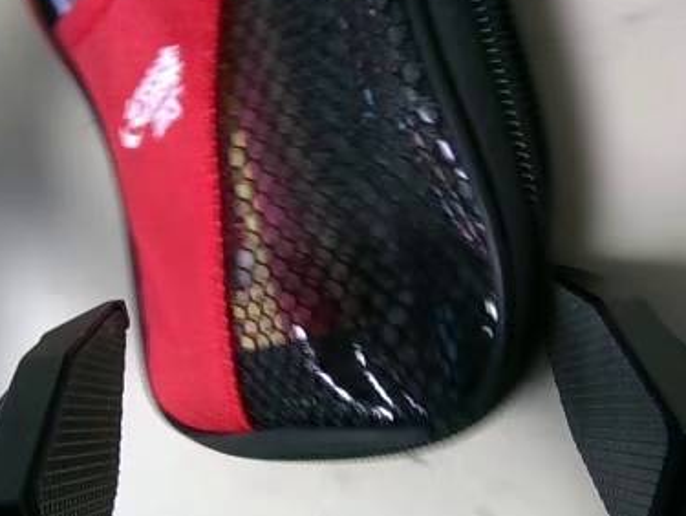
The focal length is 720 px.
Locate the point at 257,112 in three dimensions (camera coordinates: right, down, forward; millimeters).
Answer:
(-17, -28, 140)

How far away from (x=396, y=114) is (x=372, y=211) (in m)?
0.018

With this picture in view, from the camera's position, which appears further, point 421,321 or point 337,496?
point 337,496

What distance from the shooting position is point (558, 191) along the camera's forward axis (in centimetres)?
12.9

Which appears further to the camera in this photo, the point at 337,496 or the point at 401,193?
the point at 337,496

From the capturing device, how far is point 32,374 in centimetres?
9.6

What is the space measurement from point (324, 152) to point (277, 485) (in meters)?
0.103

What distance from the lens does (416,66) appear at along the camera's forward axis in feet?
0.380

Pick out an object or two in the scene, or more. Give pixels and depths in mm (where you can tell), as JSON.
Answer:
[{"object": "black mesh", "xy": [341, 156]}, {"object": "black zipper edging", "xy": [496, 63], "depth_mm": 115}]

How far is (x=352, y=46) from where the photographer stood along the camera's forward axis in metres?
0.124

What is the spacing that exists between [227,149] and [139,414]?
12.9 cm

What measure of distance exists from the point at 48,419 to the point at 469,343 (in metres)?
0.067

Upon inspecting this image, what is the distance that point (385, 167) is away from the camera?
0.125m

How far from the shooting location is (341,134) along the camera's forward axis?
5.07 inches

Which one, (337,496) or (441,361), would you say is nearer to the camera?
(441,361)

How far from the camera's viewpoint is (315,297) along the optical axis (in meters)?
0.138

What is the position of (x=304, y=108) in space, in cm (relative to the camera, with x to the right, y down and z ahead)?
(-0.7, -2.7, 13.3)

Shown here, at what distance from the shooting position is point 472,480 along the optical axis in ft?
0.489
